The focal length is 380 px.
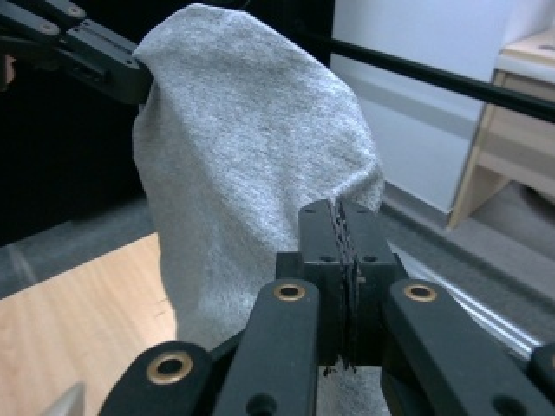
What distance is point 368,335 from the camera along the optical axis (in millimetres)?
77

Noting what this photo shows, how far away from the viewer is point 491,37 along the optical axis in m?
1.14

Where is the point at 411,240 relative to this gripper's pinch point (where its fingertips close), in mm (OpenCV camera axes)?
(532, 124, 1390)

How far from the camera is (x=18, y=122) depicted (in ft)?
3.99

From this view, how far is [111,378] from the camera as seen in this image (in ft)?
1.52

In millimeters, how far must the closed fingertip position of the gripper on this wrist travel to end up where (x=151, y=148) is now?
129

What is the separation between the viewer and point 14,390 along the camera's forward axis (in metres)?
0.46

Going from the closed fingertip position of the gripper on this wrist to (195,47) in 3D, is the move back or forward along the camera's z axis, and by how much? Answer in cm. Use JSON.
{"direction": "forward", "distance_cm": 5.0}

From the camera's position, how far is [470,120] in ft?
4.23

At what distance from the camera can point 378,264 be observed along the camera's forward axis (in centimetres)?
7.5

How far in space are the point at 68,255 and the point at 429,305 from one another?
166.9cm

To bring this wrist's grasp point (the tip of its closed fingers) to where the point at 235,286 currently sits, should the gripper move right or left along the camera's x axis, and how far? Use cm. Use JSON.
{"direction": "left", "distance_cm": 3.2}

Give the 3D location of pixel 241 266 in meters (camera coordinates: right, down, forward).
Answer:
(-0.013, 0.022, 0.144)

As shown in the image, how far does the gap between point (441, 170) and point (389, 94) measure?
373 mm

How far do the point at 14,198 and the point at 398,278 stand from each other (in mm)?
1555

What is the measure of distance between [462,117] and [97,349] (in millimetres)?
1310

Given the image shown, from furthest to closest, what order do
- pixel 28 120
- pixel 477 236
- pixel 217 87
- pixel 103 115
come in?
pixel 477 236
pixel 103 115
pixel 28 120
pixel 217 87

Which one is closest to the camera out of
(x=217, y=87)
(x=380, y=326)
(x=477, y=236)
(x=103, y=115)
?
(x=380, y=326)

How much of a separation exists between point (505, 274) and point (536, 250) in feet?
0.73

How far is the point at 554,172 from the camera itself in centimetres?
116.4

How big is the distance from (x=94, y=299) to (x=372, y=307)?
0.57 meters

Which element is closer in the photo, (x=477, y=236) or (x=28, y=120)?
(x=28, y=120)

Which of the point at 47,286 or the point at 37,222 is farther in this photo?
the point at 37,222

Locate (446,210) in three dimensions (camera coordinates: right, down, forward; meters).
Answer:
(0.702, 0.011, 1.519)

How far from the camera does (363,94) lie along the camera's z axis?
1.61 metres

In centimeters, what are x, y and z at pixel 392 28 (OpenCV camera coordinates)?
(44.2, -68.6, 140.8)
